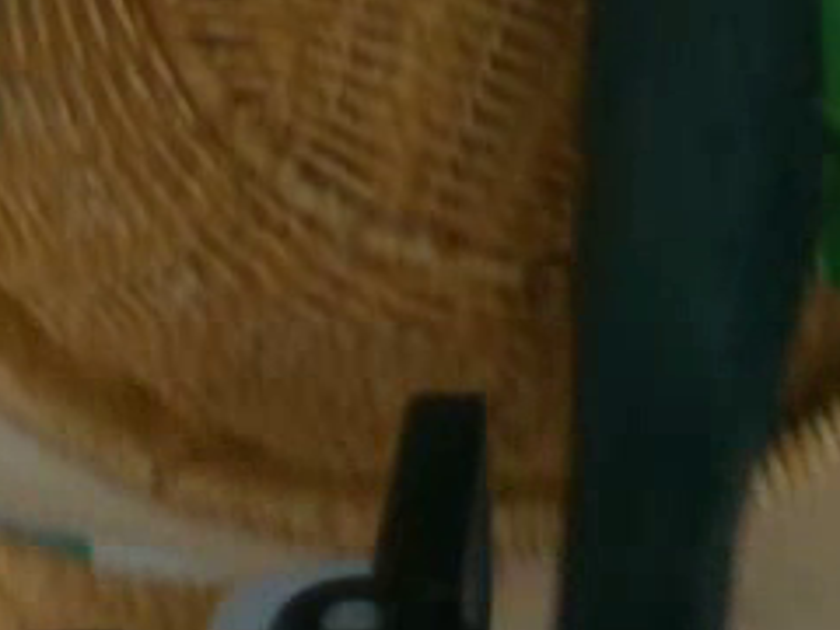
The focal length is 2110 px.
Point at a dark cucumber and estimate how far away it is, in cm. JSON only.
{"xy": [705, 141], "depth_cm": 30.1}
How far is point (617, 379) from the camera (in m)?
0.302
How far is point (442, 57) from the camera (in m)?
0.389
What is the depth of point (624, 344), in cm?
30.2
